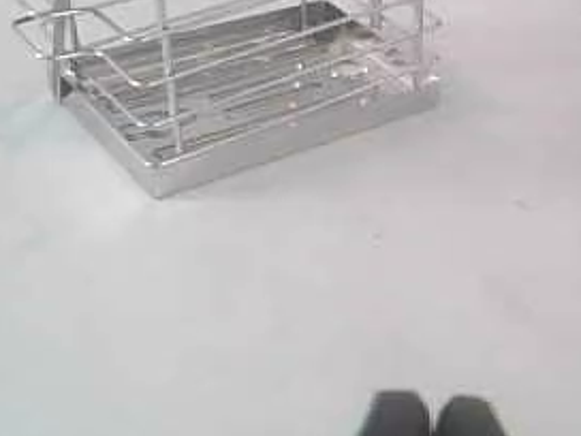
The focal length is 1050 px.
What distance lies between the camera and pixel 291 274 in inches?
16.17

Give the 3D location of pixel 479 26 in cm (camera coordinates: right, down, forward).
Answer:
(10.4, -10.6, 57.3)

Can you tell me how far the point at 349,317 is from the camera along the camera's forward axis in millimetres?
390

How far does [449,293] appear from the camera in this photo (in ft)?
1.302

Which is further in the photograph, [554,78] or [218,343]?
[554,78]

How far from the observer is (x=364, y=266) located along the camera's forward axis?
413 millimetres

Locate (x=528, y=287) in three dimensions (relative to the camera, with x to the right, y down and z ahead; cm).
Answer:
(9.1, 2.7, 39.8)

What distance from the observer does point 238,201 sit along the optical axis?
0.450 meters

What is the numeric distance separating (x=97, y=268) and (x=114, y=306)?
0.081ft

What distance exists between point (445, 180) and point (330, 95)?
0.083 metres

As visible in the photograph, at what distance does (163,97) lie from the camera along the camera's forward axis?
0.510 m

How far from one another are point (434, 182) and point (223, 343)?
12.7 centimetres

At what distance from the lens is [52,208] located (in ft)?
1.486

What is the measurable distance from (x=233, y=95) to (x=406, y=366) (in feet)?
0.635

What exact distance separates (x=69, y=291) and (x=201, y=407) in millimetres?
82

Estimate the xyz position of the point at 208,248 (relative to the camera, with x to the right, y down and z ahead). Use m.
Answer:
(-0.032, 0.012, 0.426)

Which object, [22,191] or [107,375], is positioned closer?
[107,375]

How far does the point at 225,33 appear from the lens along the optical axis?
1.850 feet

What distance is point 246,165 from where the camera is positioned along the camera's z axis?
467 mm

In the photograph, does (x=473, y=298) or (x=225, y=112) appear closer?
(x=473, y=298)

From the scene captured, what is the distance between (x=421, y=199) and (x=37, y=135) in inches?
7.05
